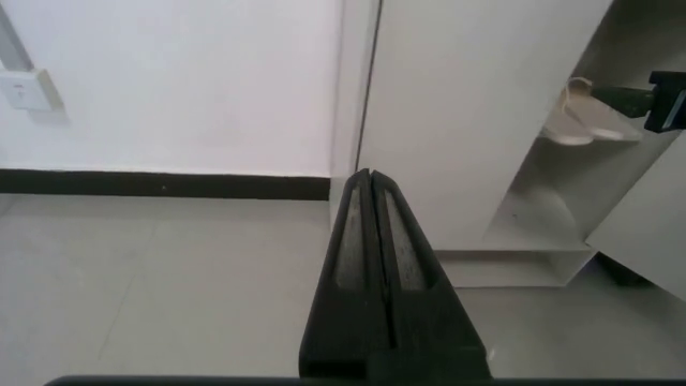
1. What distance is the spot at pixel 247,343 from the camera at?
69.5cm
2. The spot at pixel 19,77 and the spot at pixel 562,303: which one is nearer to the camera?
the spot at pixel 19,77
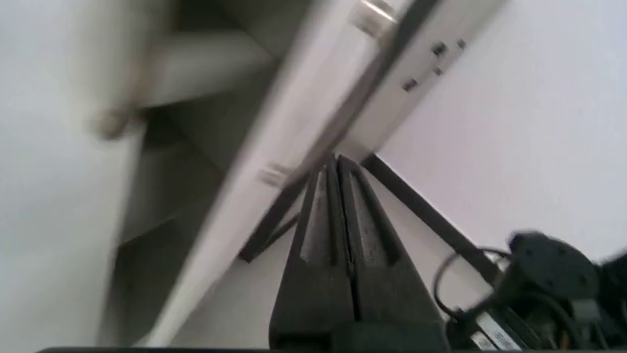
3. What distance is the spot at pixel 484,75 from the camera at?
100.2cm
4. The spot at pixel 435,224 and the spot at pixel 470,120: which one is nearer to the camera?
the spot at pixel 470,120
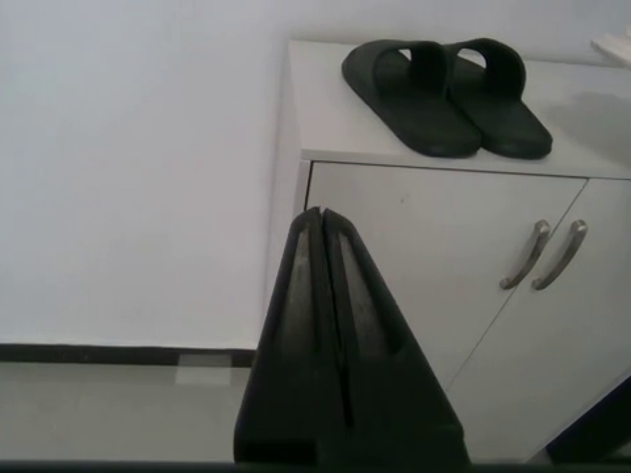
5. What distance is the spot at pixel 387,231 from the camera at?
43.9cm
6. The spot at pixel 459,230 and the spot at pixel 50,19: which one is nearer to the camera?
the spot at pixel 459,230
